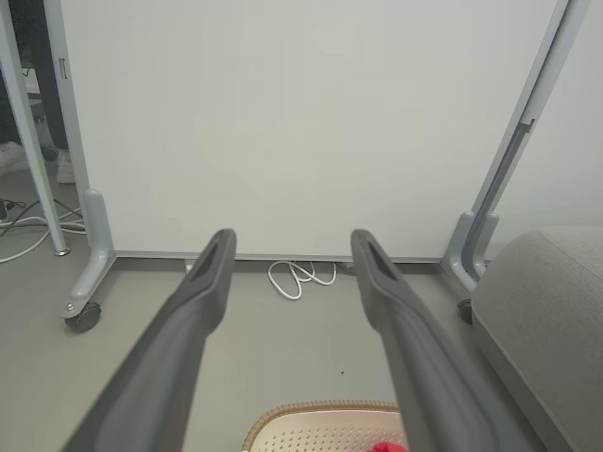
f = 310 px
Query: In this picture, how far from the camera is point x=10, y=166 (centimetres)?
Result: The depth is 124.5 cm.
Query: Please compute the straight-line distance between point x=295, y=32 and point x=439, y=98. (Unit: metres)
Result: Straight line: 0.346 m.
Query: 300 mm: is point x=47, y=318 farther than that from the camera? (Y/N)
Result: Y
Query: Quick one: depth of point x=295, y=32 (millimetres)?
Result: Its depth is about 571 mm.
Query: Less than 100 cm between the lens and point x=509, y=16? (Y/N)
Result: Y
